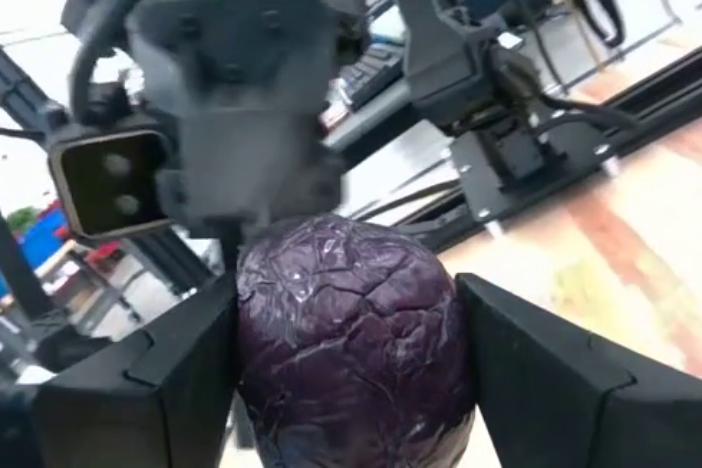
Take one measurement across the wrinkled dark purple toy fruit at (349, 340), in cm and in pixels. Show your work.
Physical size ~ 4.2 cm
Opposite edges: (239, 340), (465, 340)
Size in pixels = 465 - 239 = 226 px
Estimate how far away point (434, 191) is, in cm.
55.3
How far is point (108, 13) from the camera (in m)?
0.144
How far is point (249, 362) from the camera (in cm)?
8.2
